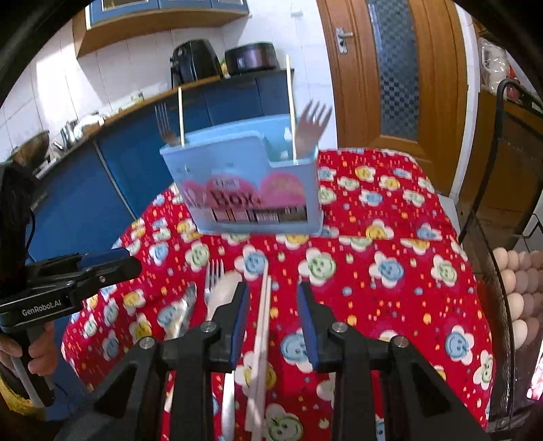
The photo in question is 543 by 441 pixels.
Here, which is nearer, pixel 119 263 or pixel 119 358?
pixel 119 263

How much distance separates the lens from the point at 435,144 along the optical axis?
0.905m

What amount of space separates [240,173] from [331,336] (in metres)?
0.181

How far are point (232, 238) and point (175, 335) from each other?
0.140 metres

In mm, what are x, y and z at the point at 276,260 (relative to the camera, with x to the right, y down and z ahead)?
(4, 28, 234)

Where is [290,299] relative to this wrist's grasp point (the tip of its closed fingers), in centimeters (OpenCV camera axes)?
(1.7, 2.7, 6.9)

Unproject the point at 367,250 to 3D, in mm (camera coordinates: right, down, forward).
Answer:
(103, 16, 211)

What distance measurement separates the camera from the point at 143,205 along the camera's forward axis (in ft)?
2.062

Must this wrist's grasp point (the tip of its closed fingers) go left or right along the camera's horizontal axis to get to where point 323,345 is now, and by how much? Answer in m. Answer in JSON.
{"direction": "right", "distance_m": 0.019}

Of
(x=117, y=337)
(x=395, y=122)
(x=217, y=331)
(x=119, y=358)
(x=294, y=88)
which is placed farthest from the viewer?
(x=294, y=88)

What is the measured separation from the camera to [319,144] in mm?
1426

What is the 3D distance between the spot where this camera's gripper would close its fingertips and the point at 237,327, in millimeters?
51

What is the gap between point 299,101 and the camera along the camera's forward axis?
49.27 inches

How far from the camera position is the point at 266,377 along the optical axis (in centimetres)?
14.7

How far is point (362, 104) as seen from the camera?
1.025 m

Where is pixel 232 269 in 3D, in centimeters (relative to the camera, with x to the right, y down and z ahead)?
(-4.7, 4.0, 23.7)

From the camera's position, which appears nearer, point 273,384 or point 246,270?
point 273,384

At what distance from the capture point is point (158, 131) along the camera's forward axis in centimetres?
58.1

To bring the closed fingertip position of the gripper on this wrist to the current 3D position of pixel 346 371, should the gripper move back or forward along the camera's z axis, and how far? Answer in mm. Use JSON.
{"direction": "back", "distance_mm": 74}

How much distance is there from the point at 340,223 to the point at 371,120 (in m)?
1.199

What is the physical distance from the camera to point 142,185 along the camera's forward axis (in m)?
0.603

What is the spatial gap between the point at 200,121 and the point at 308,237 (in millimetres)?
748

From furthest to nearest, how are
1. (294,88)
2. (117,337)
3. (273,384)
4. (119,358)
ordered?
(294,88) > (117,337) > (119,358) > (273,384)

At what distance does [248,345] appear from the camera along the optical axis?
0.171m

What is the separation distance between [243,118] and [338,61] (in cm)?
72.3

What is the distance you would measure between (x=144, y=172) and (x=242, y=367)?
689 millimetres

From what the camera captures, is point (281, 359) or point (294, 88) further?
point (294, 88)
